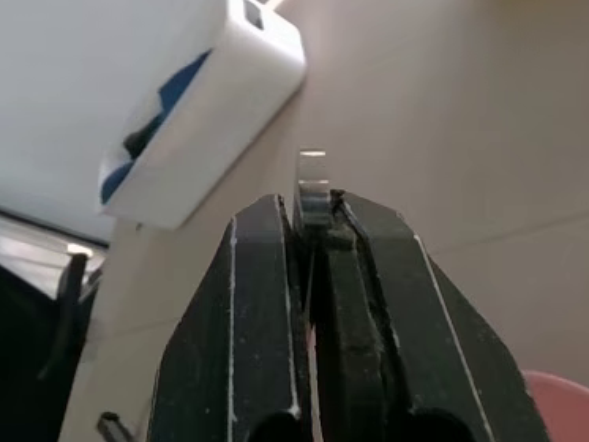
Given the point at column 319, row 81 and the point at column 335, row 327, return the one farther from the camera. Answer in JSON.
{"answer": "point at column 319, row 81"}
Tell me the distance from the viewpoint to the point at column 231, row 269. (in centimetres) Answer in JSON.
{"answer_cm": 7.3}
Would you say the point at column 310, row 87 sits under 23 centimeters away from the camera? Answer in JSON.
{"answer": false}
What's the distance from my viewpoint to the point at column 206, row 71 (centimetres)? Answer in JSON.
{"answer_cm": 48.8}
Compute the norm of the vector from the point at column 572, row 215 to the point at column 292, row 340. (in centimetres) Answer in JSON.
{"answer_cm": 25.0}
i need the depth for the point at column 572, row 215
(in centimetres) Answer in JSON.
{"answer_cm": 28.2}
